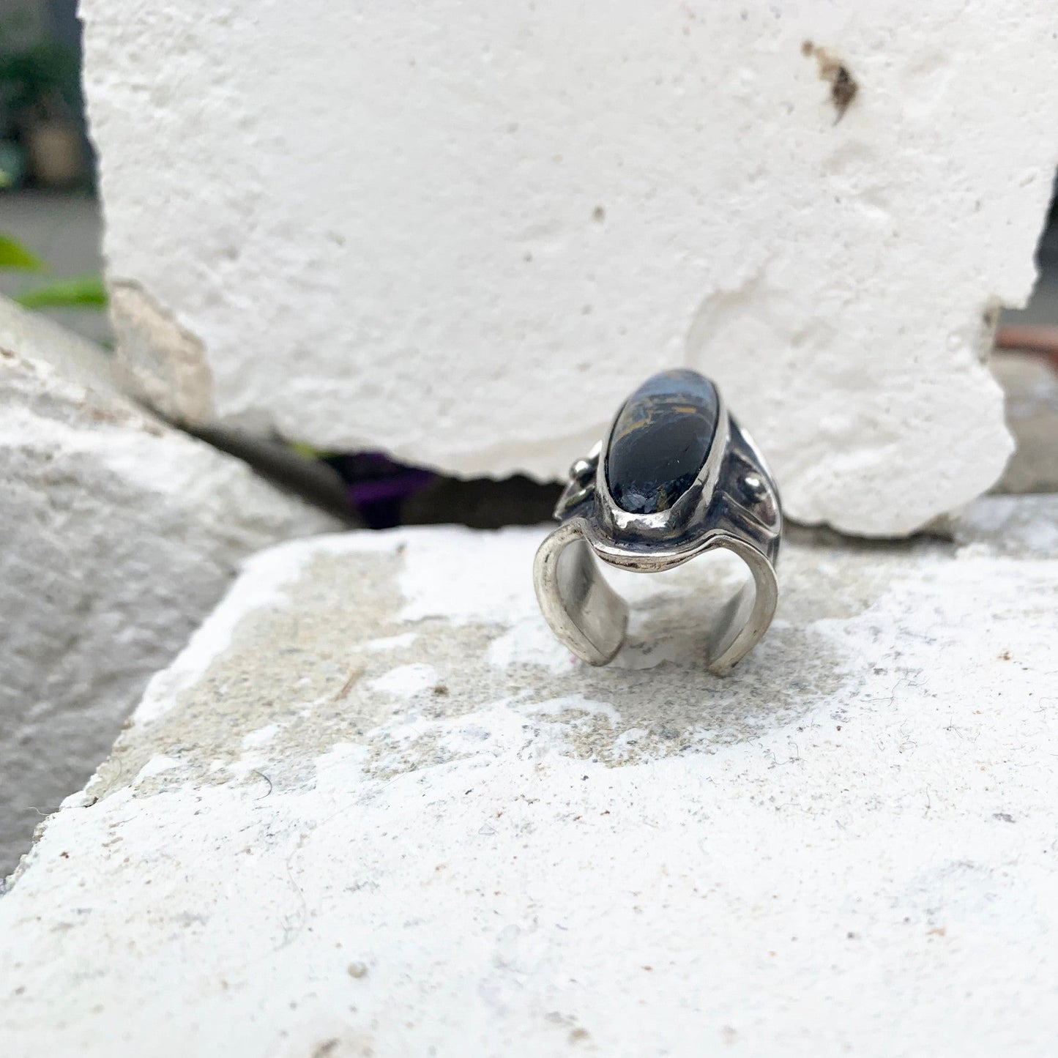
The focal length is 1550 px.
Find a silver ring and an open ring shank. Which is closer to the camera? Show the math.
Silver ring: at (662, 520), depth ≈ 12.2 cm
Open ring shank: at (610, 611), depth ≈ 14.4 cm
Compare the depths: 12.2 < 14.4
Closer: silver ring
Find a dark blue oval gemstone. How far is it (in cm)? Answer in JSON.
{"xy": [661, 440], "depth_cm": 12.6}
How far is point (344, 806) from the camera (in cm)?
12.3
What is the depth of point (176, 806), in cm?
12.5
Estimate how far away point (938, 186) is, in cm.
15.4
